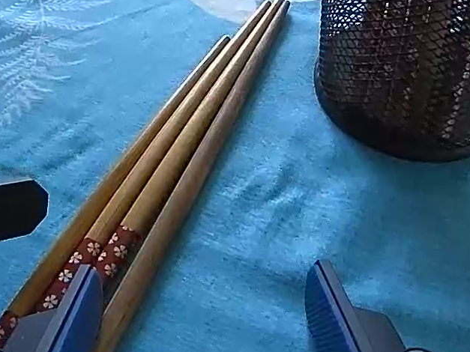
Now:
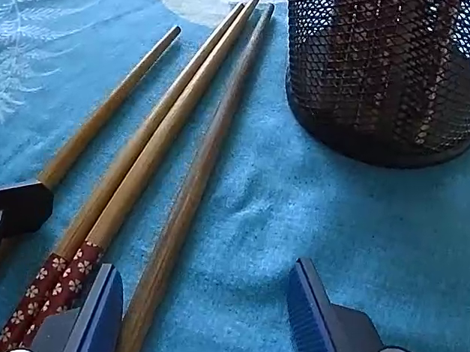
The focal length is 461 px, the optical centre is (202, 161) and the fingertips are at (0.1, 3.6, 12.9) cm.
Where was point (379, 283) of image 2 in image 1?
[410, 270]
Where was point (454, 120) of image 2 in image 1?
out of view
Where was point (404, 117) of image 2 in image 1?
[432, 111]
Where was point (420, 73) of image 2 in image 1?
[450, 69]
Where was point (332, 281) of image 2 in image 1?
[364, 270]
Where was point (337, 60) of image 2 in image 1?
[367, 55]
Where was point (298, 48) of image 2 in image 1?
[329, 43]
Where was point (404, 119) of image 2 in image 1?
[432, 113]
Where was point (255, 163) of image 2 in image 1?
[287, 154]
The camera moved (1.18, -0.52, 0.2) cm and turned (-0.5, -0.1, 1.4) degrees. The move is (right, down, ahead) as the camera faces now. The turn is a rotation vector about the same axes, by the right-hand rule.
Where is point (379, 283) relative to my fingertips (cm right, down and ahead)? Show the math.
Match in image 1: (410, 270)
Lens distortion: too large to triangulate
Depth by eye ≈ 12.3 cm
Right of the camera ≈ 5.1 cm
Down from the camera ≈ 3.5 cm
From the fingertips = (right, down, depth) - fingertips = (5.1, 3.5, 12.3) - (0.1, 3.6, 12.9) = (5.0, -0.1, -0.6) cm
If I closed now, would that point be between the fingertips? no
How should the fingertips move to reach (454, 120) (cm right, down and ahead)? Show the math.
Match in image 1: out of view, so can't triangulate
Depth by eye ≈ 13.6 cm
Right of the camera ≈ 8.4 cm
Down from the camera ≈ -1.4 cm
From the fingertips = (right, down, depth) - fingertips = (8.4, -1.4, 13.6) - (0.1, 3.6, 12.9) = (8.3, -5.0, 0.7) cm
If I closed now, would that point be between the fingertips? no
